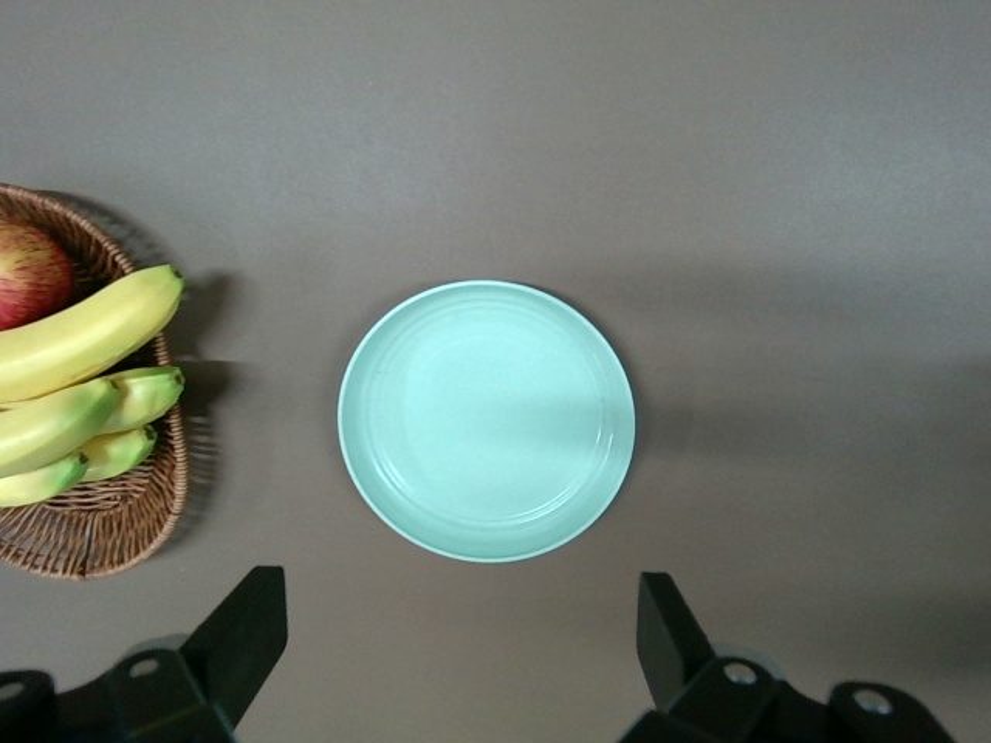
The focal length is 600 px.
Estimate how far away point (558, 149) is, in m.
0.38
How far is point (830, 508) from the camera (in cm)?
42.8
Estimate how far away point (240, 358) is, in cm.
42.3
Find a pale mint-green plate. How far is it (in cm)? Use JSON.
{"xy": [486, 406], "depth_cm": 41.9}
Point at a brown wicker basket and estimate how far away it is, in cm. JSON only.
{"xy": [101, 527], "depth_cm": 45.1}
